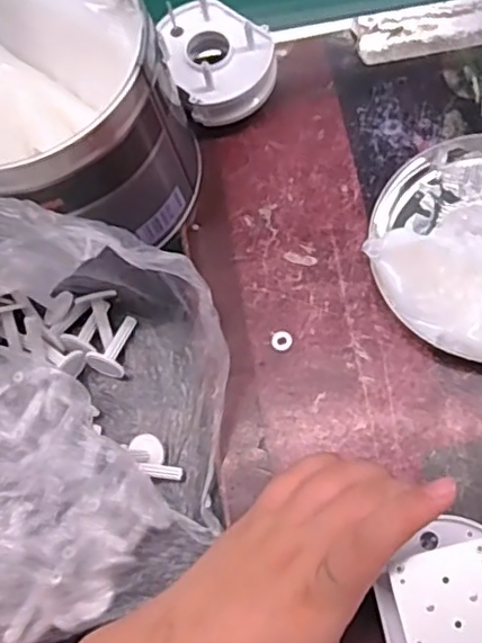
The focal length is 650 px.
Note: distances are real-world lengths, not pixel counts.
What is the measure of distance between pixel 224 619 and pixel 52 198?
0.193 metres

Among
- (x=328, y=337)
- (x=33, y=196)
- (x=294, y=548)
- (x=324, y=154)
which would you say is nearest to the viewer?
(x=294, y=548)

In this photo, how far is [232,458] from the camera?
1.065 ft

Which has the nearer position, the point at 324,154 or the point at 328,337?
the point at 328,337

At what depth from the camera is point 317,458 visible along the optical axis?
293 mm

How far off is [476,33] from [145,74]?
0.719ft

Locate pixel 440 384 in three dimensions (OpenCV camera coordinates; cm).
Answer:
(10.1, 3.2, 31.9)

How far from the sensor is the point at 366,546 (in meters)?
0.231

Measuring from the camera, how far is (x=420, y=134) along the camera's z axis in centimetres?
37.4

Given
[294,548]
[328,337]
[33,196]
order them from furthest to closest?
[328,337] > [33,196] > [294,548]

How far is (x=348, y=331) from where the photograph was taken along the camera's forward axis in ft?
1.104

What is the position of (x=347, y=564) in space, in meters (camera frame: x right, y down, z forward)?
(0.040, 0.091, 0.234)

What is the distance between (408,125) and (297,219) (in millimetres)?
87

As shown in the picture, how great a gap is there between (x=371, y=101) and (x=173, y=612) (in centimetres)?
29.6

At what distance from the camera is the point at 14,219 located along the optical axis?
0.924 feet

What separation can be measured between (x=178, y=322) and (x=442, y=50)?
0.756ft

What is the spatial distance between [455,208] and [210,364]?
0.161 m

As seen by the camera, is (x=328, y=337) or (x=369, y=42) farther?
(x=369, y=42)

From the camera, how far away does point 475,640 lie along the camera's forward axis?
0.237 metres

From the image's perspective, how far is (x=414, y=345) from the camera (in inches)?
12.91

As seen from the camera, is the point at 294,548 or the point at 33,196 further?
the point at 33,196

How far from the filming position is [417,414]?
12.39 inches

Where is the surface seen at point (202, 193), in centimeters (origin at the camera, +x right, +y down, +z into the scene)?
(-2.1, -7.2, 38.1)
